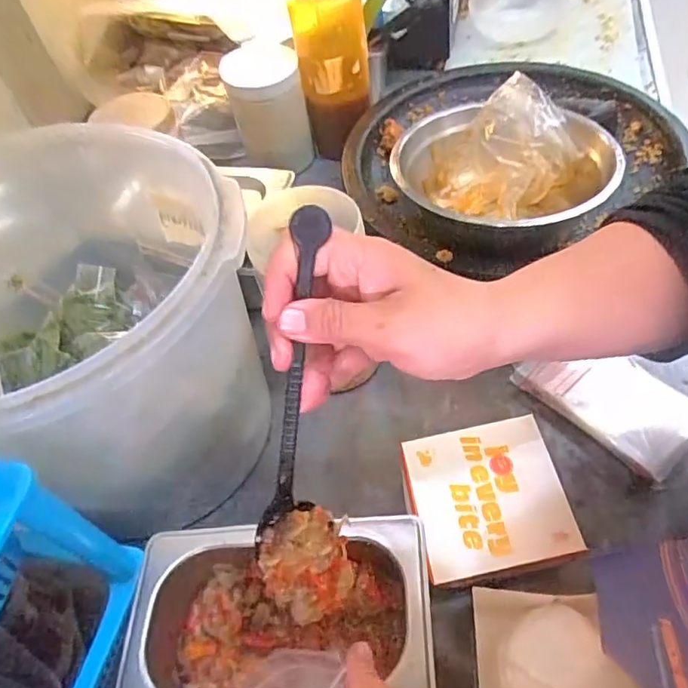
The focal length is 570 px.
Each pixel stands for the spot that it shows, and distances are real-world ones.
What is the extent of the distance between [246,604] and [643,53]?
0.921 metres

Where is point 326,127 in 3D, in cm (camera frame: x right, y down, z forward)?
(-2.0, -27.5, 73.1)

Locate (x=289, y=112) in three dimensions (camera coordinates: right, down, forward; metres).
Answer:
(-0.064, -0.280, 0.699)

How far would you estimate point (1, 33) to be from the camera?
30.07 inches

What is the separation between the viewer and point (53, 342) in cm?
49.4

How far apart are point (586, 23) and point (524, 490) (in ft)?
2.769

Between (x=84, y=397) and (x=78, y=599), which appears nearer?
(x=84, y=397)

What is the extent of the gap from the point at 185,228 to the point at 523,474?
0.331m

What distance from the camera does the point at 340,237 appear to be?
0.917ft

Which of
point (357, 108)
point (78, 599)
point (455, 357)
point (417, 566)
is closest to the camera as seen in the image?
point (455, 357)

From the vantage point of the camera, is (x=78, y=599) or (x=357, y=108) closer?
(x=78, y=599)

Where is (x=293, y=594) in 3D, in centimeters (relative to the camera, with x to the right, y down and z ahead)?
(-2.4, 12.4, 29.1)

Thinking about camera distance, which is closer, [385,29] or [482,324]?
[482,324]

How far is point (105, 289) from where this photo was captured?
0.508m

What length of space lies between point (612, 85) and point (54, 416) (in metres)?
0.705

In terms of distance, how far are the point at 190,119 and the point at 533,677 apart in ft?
2.339

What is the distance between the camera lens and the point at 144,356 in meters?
0.308

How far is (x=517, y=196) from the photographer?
1.920 feet

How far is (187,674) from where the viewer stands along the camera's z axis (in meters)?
0.372

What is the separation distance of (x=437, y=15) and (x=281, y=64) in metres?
0.232

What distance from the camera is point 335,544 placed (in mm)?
304

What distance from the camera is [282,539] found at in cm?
30.6

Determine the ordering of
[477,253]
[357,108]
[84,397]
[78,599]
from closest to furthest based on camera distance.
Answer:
[84,397]
[78,599]
[477,253]
[357,108]
